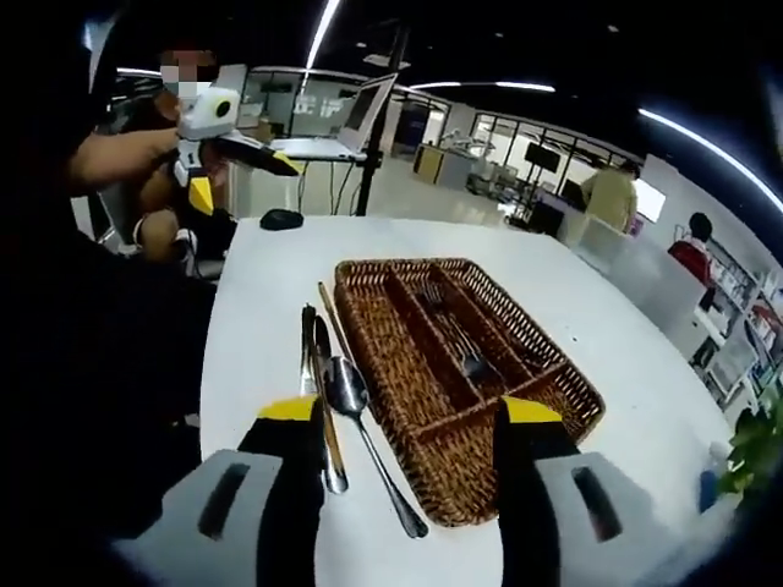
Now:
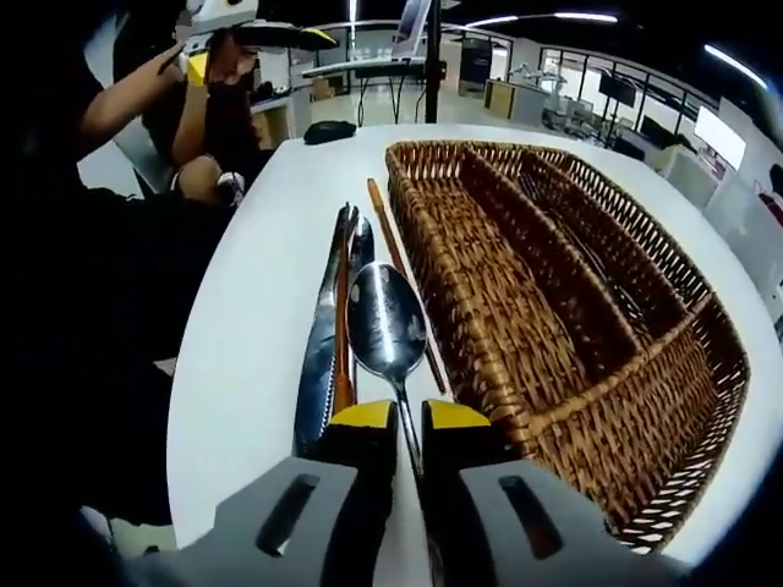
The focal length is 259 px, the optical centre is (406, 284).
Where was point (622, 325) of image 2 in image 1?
[471, 388]
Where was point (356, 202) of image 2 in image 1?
[312, 302]
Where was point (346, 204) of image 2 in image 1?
[307, 305]
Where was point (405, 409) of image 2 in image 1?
[358, 432]
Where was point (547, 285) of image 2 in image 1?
[433, 365]
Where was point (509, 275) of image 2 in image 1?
[411, 359]
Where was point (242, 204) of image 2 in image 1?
[220, 285]
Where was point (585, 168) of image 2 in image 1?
[479, 272]
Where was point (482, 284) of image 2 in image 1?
[394, 365]
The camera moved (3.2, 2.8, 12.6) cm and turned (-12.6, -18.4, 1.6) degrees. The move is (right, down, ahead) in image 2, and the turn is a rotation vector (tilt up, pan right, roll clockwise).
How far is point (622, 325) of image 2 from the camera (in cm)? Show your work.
Match in image 1: (471, 388)
Lens distortion: too large to triangulate
Estimated depth ≈ 9.6 cm
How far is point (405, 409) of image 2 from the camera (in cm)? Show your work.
Match in image 1: (358, 432)
Lens distortion: too large to triangulate
Estimated depth ≈ 11.9 cm
